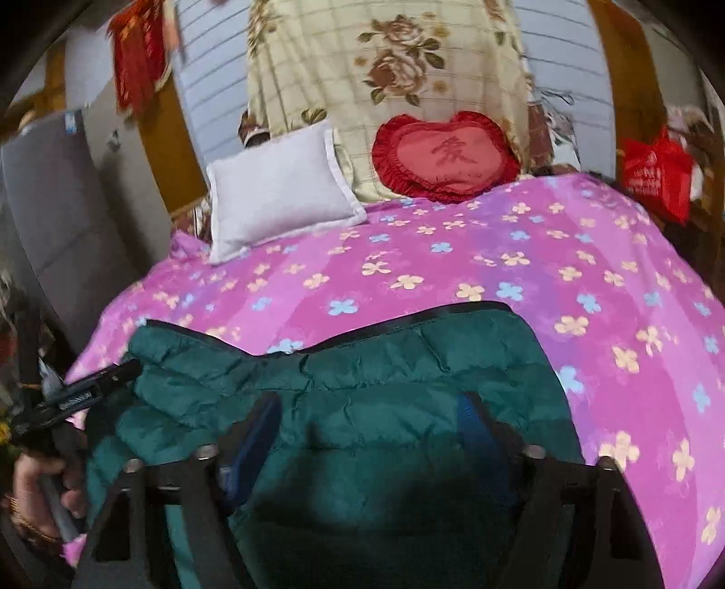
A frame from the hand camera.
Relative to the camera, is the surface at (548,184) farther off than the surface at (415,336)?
yes
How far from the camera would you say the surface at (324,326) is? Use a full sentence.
The camera sees the surface at (324,326) at a depth of 13.7 inches.
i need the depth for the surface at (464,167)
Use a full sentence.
The depth of the surface at (464,167) is 26.9 inches.
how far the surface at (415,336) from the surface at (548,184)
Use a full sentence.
Measured point to point, the surface at (415,336) and the surface at (548,184) are 28.4 inches apart.
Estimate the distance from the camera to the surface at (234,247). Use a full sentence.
The distance between the lens and the surface at (234,247) is 25.3 inches.
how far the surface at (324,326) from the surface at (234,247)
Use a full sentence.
The 3D distance between the surface at (324,326) and the surface at (234,247) comes to 17.9 inches.
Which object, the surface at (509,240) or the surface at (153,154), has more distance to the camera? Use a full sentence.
Measured from the camera, the farther of the surface at (509,240) and the surface at (153,154) is the surface at (153,154).
